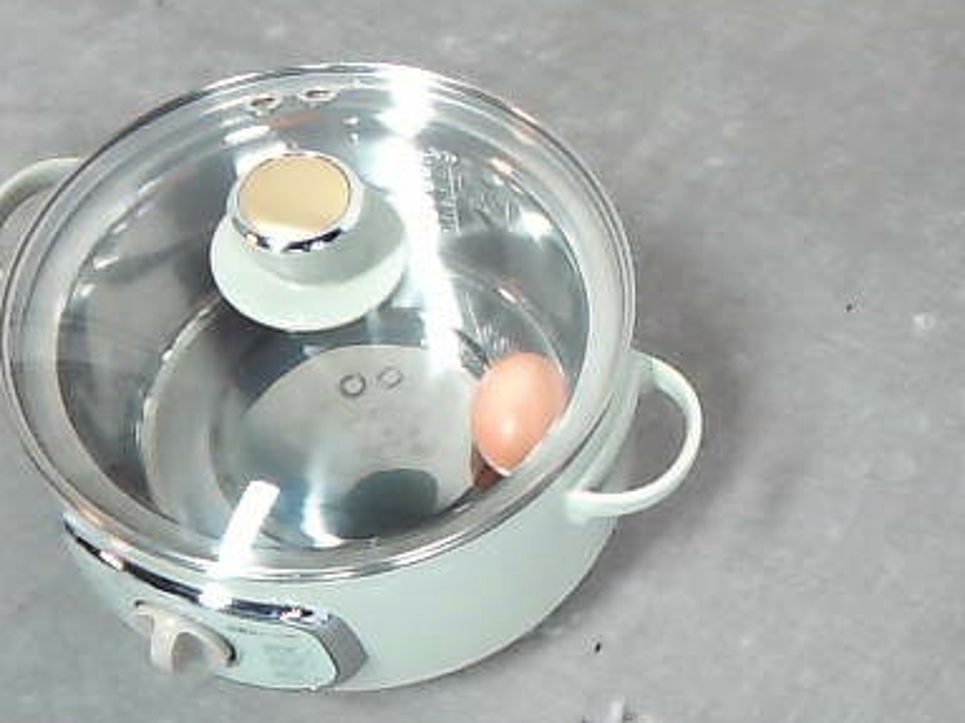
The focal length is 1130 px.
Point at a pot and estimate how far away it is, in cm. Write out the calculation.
Position in the image: (427, 613)
Edge pixels: (212, 86), (469, 667)
Apparent span = √((469 - 212)² + (667 - 86)²) = 635 px
True span ≈ 25.8 cm
Depth = focal length × true span / apparent span = 1130 × 25.8 / 635 = 45.9 cm
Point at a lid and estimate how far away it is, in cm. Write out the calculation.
Position in the image: (313, 308)
Edge pixels: (3, 322), (628, 322)
Apparent span = 628 - 3 = 625 px
True span ≈ 23.3 cm
Depth = focal length × true span / apparent span = 1130 × 23.3 / 625 = 42.1 cm
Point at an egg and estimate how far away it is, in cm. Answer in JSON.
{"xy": [520, 404], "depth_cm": 47.6}
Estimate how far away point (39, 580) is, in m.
0.520
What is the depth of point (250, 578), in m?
0.381
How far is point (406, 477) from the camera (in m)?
0.531
